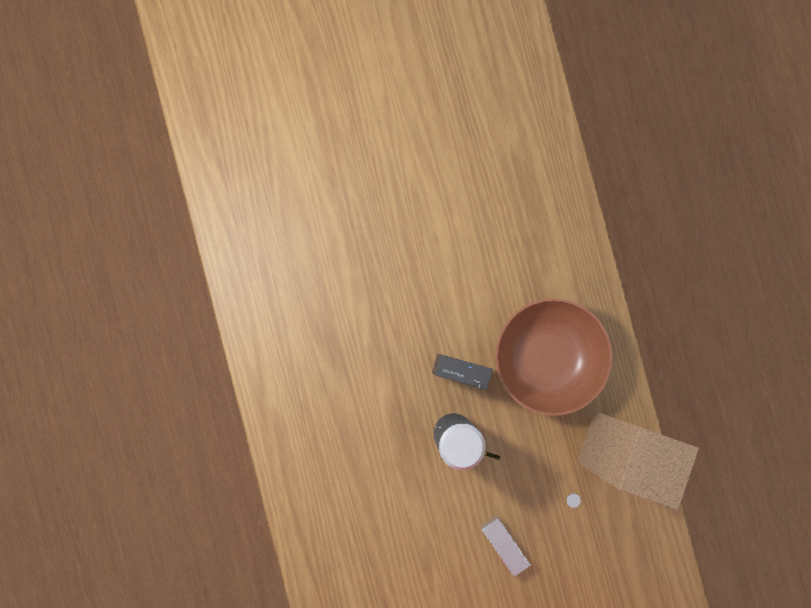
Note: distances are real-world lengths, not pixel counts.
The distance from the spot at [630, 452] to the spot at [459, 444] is 18.6 cm.
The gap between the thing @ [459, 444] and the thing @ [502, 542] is 9.4 cm.
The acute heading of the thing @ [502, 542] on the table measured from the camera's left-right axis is 55 deg.
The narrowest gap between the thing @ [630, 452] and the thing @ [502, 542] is 12.6 cm.
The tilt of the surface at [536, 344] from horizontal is 0 deg.
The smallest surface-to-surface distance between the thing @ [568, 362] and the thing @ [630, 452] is 2.3 cm.
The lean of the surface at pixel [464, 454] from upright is 90 deg.
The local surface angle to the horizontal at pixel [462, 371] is 0 deg.
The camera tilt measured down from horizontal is 87 deg.
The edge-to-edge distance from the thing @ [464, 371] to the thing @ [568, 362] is 1.0 cm.
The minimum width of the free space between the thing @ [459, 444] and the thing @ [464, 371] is 4.2 cm.
